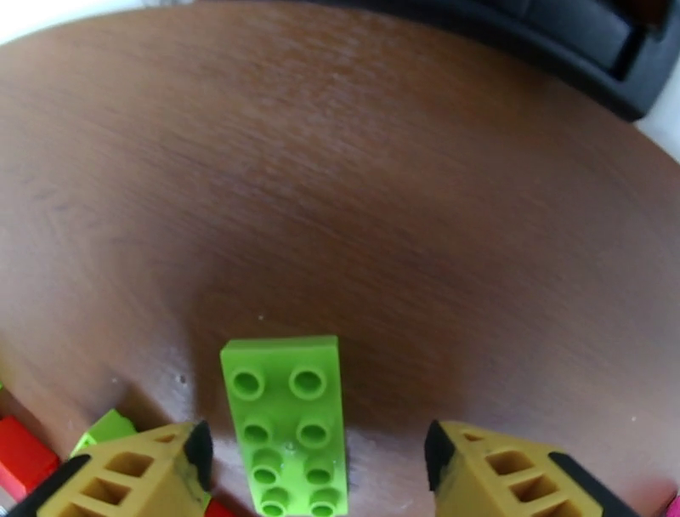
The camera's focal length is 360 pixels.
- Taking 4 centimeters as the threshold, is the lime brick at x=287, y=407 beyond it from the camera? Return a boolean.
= true
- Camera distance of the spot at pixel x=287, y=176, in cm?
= 9.0
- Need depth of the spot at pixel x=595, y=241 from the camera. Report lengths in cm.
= 8.9
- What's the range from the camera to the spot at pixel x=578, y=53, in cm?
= 5.2
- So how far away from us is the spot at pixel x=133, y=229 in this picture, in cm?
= 9.4
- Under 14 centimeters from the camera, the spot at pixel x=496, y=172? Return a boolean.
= true
